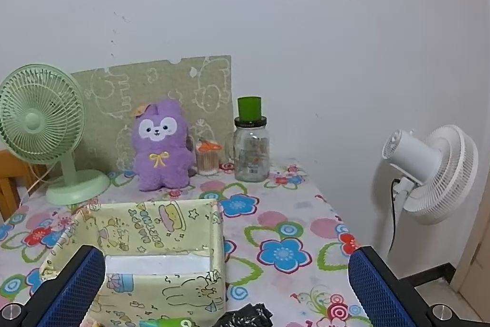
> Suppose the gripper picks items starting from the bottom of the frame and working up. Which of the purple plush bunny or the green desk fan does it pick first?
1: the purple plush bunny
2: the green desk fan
1
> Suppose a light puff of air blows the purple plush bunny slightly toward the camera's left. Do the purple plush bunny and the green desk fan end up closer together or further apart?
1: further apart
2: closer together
2
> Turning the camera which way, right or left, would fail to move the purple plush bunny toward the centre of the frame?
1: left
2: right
2
